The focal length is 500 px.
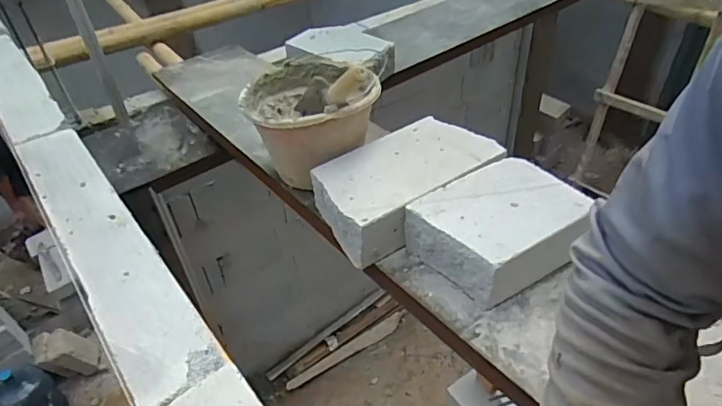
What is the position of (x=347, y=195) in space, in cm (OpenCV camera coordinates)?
(-2.3, -1.3, 89.4)

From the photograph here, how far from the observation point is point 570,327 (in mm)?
336

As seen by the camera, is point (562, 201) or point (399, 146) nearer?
point (562, 201)

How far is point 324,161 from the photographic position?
102.1 centimetres

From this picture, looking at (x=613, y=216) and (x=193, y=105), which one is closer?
(x=613, y=216)

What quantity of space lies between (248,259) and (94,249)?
180.9 cm

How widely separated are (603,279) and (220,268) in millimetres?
2195

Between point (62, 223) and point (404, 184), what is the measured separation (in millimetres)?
541

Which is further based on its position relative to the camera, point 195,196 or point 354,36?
point 195,196

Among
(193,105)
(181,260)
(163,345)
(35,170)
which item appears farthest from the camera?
(181,260)

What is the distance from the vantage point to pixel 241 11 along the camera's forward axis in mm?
2096

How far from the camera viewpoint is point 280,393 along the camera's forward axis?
2.755m

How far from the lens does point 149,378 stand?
0.488 meters

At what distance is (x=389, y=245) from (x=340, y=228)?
0.094 metres

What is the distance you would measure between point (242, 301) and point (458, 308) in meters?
1.894

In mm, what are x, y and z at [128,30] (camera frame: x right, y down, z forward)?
(-880, -651, 1897)

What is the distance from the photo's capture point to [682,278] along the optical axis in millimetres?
276

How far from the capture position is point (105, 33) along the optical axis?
6.017ft

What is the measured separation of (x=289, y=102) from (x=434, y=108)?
1.723m

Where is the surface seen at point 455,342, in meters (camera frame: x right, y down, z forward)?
(0.147, 0.217, 0.779)

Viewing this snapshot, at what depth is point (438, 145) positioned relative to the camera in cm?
98.4

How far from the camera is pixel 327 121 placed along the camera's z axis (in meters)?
0.945

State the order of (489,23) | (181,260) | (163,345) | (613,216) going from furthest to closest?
(181,260) → (489,23) → (163,345) → (613,216)
